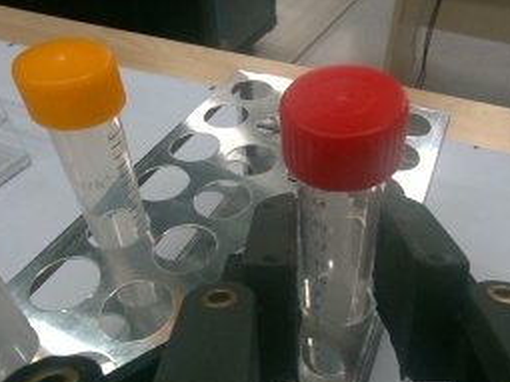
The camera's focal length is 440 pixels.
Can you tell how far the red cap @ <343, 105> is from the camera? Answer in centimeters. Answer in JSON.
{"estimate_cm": 6.2}
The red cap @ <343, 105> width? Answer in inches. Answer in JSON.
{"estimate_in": 0.7}
